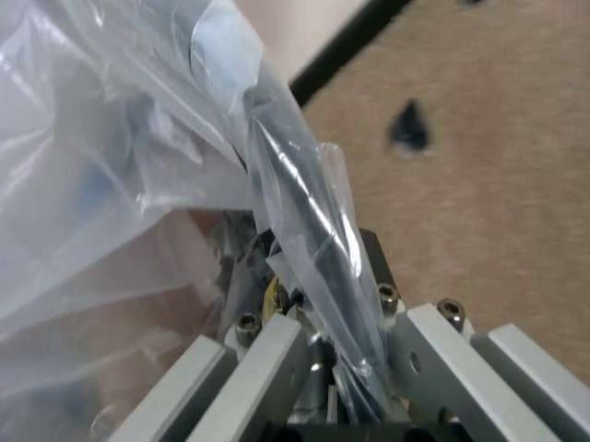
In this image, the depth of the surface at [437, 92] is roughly 371 millimetres.
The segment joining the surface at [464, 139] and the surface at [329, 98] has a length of 200 millimetres.
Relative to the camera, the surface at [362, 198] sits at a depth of 418 millimetres.
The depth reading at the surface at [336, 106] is 458 millimetres.
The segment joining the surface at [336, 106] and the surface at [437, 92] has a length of 143 millimetres.
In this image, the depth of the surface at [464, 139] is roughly 348 millimetres.
